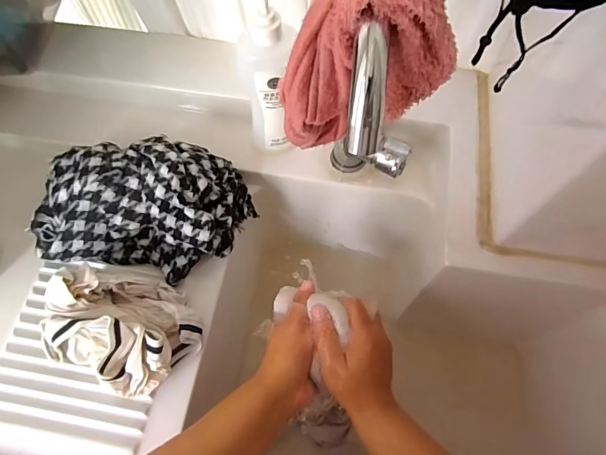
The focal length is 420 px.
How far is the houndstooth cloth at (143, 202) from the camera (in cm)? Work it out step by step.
Endpoints: (49, 171), (258, 216)
True size ≈ 25.4 cm
Apparent size = √((258 − 49)² + (216 − 171)²) = 214 px
Depth = focal length × true size ÷ apparent size = 420 × 25.4 ÷ 214 = 49.9 cm
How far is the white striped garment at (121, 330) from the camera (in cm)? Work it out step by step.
Endpoints: (40, 329), (202, 329)
True size ≈ 17.0 cm
Apparent size = 202 − 40 = 162 px
Depth = focal length × true size ÷ apparent size = 420 × 17.0 ÷ 162 = 44.1 cm
